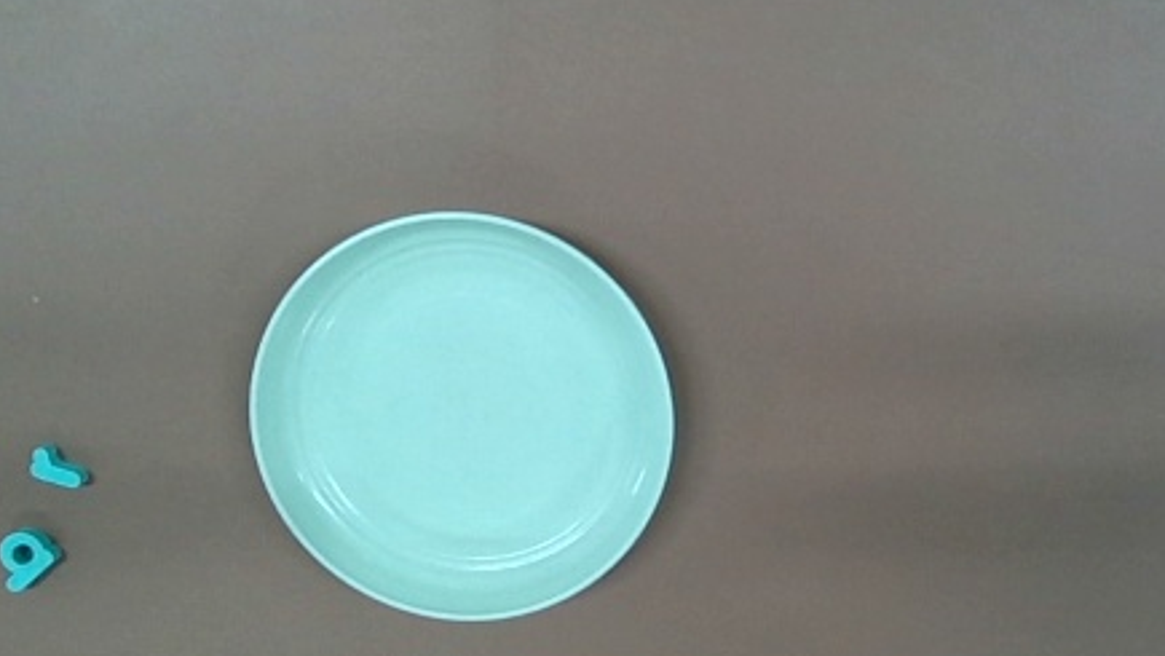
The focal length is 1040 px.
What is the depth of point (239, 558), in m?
0.528
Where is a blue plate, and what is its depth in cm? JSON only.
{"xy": [464, 421], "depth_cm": 50.4}
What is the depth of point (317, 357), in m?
0.494
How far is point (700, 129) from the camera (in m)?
0.476
